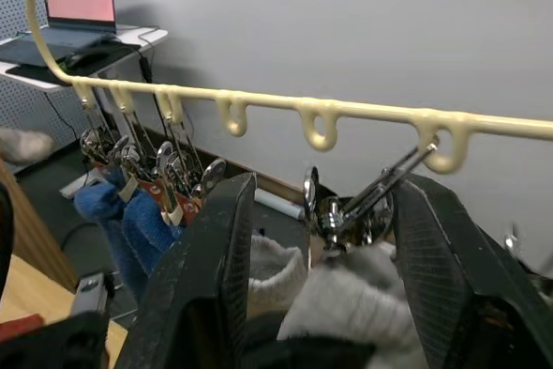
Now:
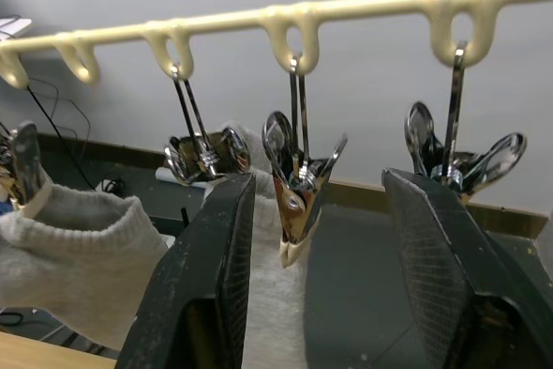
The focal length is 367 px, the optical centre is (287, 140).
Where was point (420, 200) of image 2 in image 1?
on the gripper
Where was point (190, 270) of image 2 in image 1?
on the gripper
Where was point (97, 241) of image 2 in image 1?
hidden
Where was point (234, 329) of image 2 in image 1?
on the gripper
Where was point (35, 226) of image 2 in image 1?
hidden
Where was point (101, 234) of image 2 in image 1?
hidden
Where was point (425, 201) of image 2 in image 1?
on the gripper
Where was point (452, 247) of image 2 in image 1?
on the gripper
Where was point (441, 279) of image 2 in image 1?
on the gripper
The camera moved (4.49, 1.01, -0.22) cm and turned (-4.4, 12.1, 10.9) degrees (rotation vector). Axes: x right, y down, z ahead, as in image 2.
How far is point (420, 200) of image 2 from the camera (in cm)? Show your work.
Match in image 1: it moves with the camera, so can't triangulate
Estimated depth ≈ 8.0 cm
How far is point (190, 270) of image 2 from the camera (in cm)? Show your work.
Match in image 1: it moves with the camera, so can't triangulate
Estimated depth ≈ 6.4 cm
